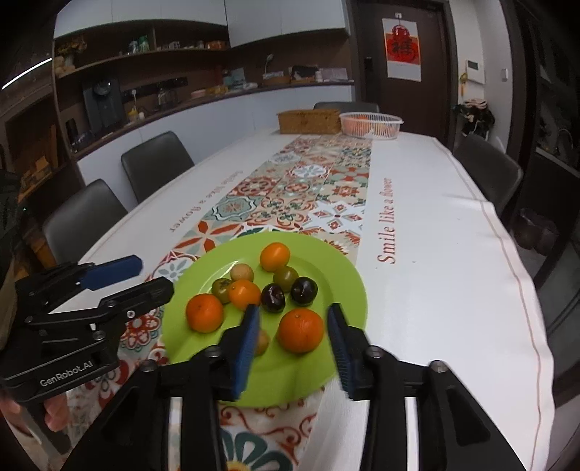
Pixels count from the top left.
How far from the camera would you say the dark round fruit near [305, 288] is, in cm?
21.6 cm

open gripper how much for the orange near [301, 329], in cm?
3.8 cm

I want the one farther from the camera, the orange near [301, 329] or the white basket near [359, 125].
The white basket

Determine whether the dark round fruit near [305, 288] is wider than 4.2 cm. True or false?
False

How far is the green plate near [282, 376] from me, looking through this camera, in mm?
164 mm

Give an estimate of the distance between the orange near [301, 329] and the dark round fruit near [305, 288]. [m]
0.050 m

